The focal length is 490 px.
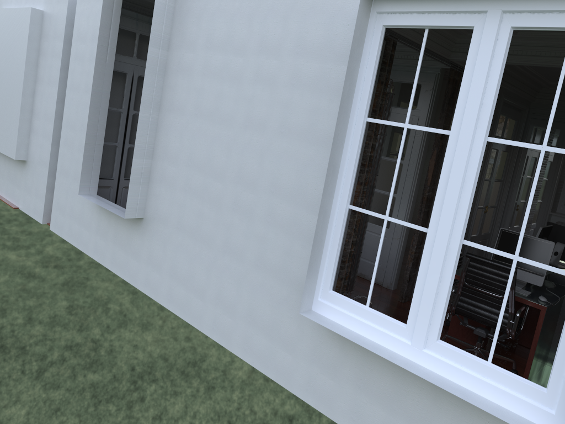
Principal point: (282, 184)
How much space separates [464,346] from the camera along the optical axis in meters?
4.79

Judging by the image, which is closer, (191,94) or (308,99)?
(308,99)

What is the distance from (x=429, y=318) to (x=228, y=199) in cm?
188

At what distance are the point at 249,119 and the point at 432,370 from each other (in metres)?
2.18

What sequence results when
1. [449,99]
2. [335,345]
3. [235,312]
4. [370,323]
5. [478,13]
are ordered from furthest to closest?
[449,99] > [235,312] > [335,345] > [370,323] > [478,13]

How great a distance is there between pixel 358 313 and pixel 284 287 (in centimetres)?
71

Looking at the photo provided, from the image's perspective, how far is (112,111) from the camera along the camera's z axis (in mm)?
6370

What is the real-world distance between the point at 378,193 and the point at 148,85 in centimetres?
325

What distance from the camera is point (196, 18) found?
425 centimetres

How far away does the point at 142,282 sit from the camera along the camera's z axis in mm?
4723

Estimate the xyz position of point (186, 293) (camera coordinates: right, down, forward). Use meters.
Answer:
(-0.84, 0.95, 4.27)

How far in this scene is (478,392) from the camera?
2.47 meters

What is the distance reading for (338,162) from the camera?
9.95ft

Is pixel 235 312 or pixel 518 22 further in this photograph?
pixel 235 312

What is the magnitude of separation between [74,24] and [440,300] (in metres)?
5.20

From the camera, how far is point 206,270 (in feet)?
13.4

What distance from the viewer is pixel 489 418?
256 cm

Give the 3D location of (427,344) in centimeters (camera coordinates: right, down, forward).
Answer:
(79, 87, 267)

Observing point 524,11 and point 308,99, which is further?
point 308,99

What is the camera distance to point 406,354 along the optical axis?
273 centimetres

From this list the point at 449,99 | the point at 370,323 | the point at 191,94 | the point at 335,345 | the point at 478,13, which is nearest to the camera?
the point at 478,13

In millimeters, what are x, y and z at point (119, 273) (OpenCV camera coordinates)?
(-1671, 905, 5007)

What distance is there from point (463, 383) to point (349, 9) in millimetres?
2326
